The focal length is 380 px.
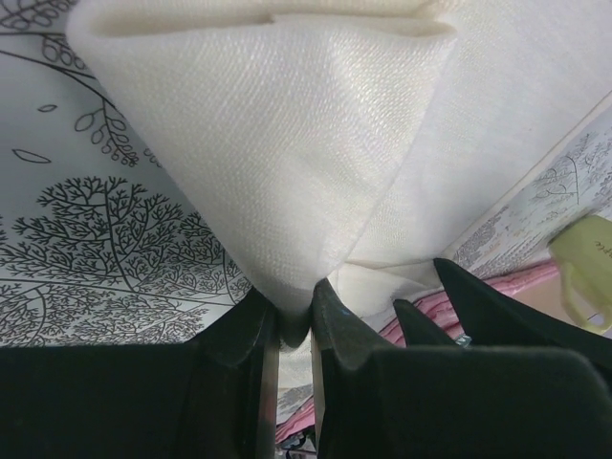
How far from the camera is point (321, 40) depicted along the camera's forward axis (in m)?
0.083

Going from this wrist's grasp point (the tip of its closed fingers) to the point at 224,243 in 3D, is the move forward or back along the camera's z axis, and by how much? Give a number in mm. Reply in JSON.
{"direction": "back", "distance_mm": 40}

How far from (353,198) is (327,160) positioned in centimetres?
2.8

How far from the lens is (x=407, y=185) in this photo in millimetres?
160

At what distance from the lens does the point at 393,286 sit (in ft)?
0.814

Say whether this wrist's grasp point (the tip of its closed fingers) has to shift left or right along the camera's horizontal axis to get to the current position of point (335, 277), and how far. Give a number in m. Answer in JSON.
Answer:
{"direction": "right", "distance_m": 0.020}

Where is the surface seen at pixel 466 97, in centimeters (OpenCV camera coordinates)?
(6.0, -4.9, 13.4)

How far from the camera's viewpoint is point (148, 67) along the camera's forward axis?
2.74 inches

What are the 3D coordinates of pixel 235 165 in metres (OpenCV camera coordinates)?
(-0.016, -0.017, 0.093)

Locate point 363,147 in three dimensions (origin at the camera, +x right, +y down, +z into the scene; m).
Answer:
(0.020, -0.027, 0.117)

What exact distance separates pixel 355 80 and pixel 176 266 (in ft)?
0.265

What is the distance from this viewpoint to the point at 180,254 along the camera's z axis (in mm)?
122

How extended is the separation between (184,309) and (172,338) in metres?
0.023

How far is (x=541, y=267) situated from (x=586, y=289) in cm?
11.3

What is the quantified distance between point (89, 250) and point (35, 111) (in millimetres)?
43

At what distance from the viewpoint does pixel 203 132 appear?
0.277 feet

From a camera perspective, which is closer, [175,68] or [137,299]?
[175,68]

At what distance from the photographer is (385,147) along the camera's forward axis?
0.406 ft

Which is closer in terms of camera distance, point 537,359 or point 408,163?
point 537,359

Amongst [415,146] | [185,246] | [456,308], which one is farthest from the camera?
[456,308]

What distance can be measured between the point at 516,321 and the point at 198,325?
0.562ft

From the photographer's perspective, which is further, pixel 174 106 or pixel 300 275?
pixel 300 275

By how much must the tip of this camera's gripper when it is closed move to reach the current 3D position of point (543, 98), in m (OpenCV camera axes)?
(0.108, -0.076, 0.011)

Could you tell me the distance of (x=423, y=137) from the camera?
0.458 feet

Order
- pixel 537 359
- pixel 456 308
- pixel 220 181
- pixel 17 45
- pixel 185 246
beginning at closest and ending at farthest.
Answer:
pixel 537 359 < pixel 17 45 < pixel 220 181 < pixel 185 246 < pixel 456 308

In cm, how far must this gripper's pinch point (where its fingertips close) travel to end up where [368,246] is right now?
5.2

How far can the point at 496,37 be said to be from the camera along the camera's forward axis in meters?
0.117
